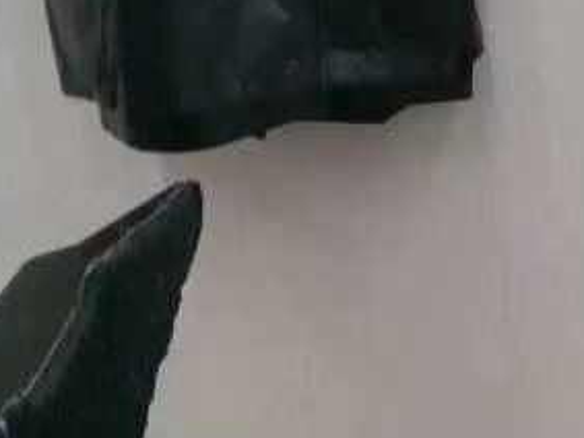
Operator: Estimate the distance from the camera to the spot at [492, 399]. Use m. Leave out the unit.
Robot: 0.555
Operator: Relative to the camera, is the spot at [432, 387] farther off than the spot at [236, 1]? True or false?
Robot: True.
Operator: How much more distant than the spot at [87, 48] is the spot at [386, 370], in m? Leave out the unit.
Robot: 0.156
Operator: Between the spot at [432, 387] and the spot at [236, 1], what's the distance, in m? Leave out the unit.
Robot: 0.310
